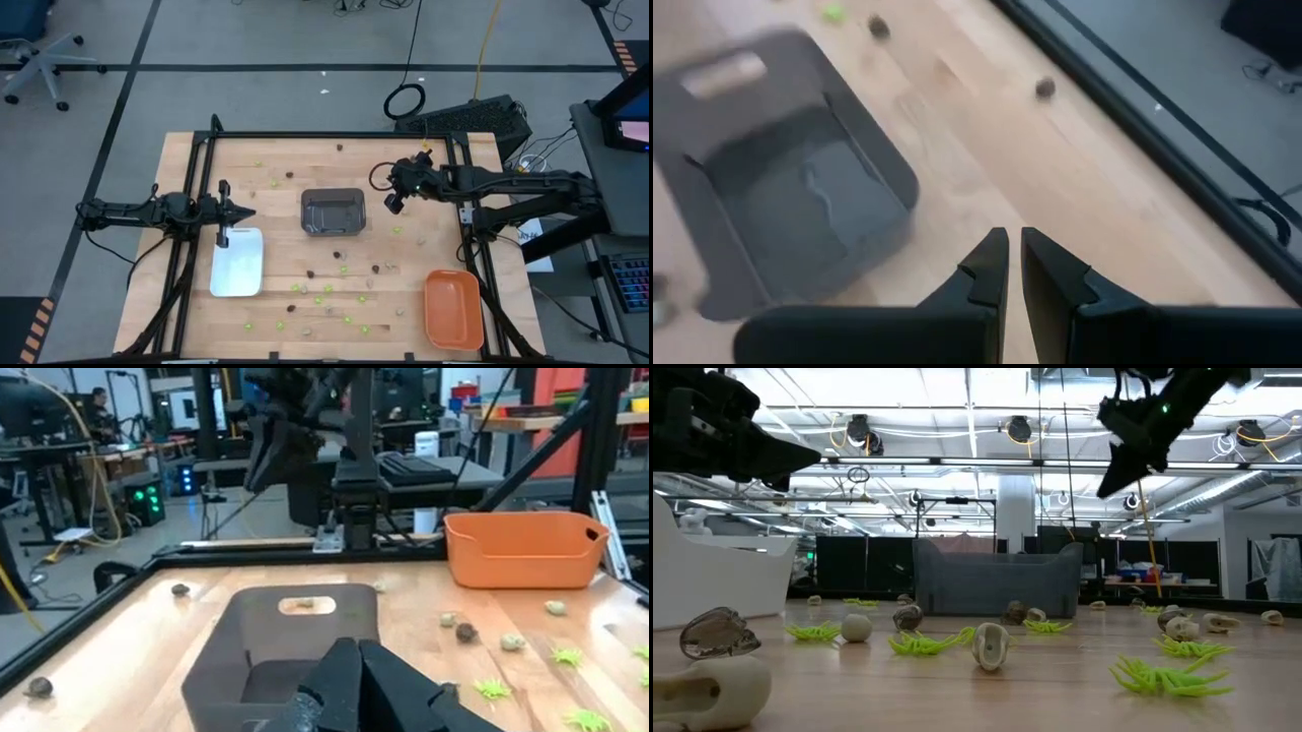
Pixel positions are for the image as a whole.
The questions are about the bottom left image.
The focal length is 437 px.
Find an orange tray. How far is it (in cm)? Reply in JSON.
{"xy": [523, 545], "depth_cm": 69.5}
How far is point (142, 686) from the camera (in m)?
0.436
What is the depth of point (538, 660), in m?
0.437
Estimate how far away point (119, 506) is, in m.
4.536
